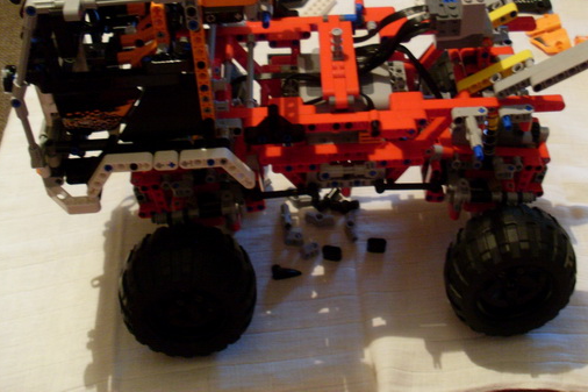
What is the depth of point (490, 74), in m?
0.572
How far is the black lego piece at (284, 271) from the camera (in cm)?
64.7
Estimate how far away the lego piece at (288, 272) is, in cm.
64.7
